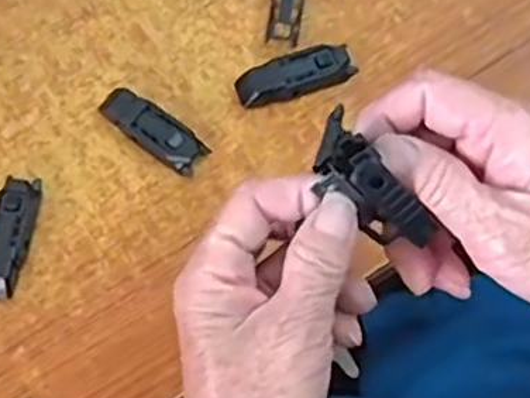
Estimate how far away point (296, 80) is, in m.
0.448
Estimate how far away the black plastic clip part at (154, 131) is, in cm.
45.1
